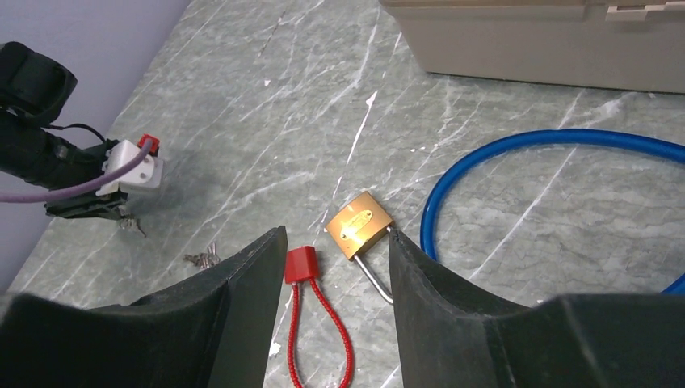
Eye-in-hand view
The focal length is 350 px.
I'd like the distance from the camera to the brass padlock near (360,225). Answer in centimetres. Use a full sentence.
The brass padlock near (360,225) lies at roughly 33.6 cm from the camera.

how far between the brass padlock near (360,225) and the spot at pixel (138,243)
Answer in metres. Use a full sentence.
The direct distance between the brass padlock near (360,225) and the spot at pixel (138,243) works out to 0.333 m.

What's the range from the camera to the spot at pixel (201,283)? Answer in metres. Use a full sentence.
The estimated depth of the spot at pixel (201,283) from the camera is 0.087 m.

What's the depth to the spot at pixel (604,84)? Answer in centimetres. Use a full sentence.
Measured from the camera, the spot at pixel (604,84) is 30.3 cm away.

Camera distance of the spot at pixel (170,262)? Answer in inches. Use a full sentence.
Seen from the camera, the spot at pixel (170,262) lies at a depth of 17.3 in.

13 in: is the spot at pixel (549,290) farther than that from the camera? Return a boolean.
false

